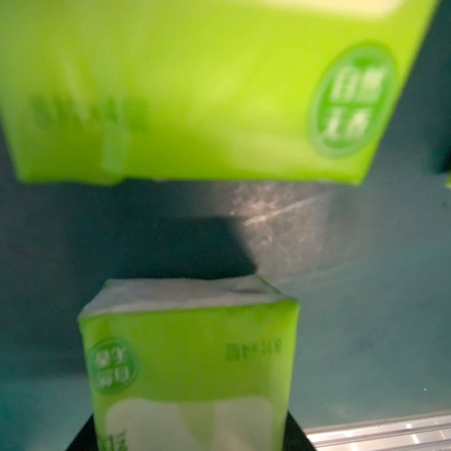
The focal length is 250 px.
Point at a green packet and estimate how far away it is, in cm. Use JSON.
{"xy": [190, 345], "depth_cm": 5.7}
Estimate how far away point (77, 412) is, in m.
0.114
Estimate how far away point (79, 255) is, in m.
0.072
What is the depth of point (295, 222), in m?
0.075
